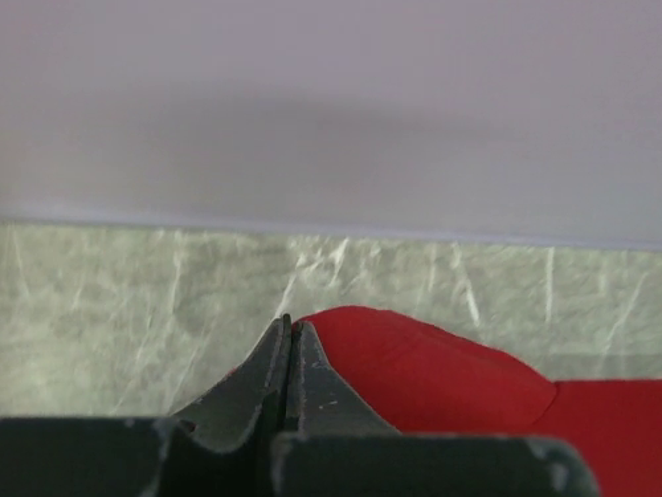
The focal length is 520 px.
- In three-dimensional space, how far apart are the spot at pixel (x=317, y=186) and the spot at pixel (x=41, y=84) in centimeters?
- 14.0cm
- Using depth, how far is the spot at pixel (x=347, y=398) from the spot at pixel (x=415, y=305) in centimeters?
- 26.2cm
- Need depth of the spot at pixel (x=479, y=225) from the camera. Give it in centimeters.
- 36.9cm
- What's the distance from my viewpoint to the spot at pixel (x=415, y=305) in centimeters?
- 34.5cm
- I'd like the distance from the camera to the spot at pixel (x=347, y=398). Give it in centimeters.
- 8.9cm
